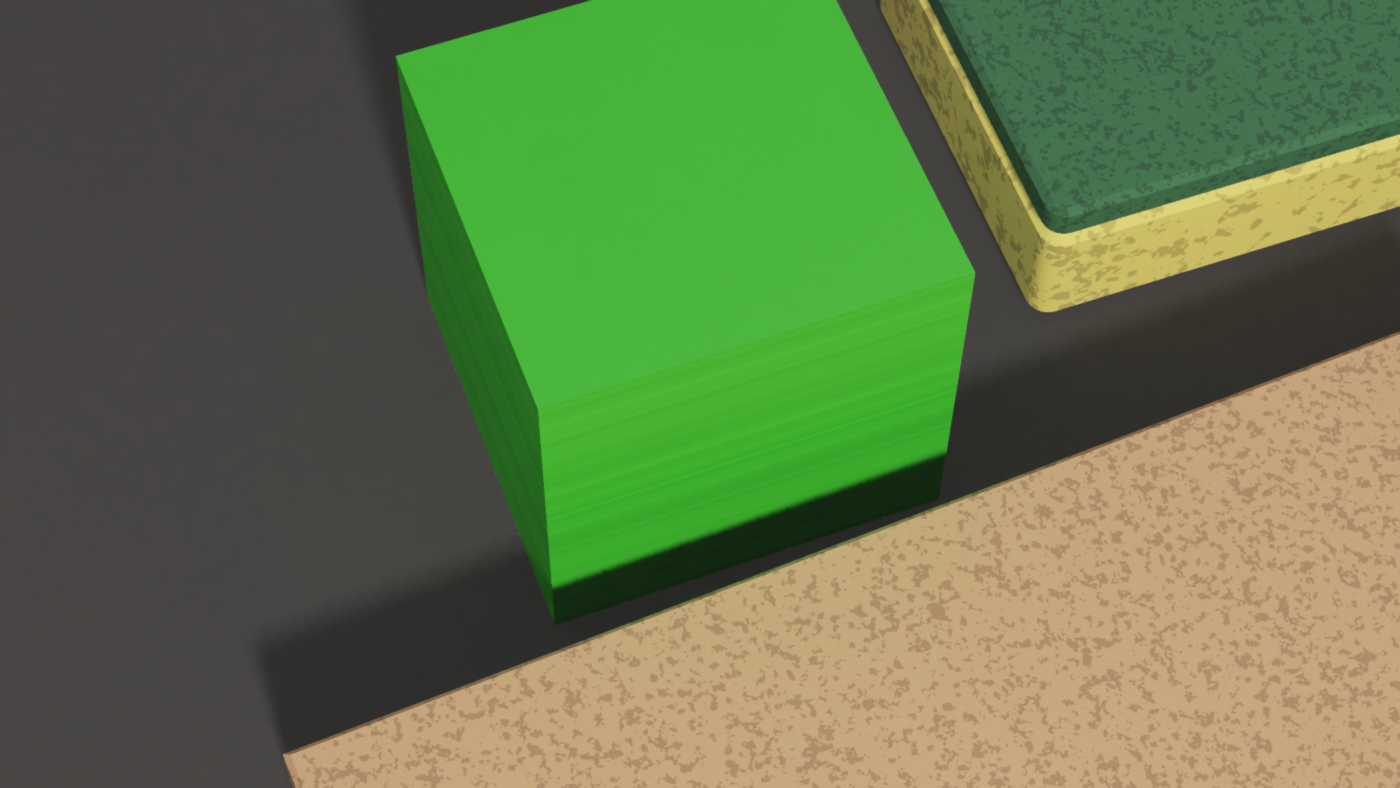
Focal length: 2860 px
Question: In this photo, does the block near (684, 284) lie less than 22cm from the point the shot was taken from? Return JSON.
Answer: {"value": false}

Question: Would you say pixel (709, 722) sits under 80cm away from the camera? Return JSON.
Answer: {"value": true}

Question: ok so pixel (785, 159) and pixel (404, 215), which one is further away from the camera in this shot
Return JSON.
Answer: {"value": "pixel (404, 215)"}

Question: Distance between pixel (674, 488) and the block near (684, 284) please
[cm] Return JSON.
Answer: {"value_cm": 3.1}

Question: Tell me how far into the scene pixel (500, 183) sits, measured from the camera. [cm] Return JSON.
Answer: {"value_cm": 35.1}

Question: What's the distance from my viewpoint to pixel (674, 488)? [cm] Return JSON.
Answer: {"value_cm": 36.2}

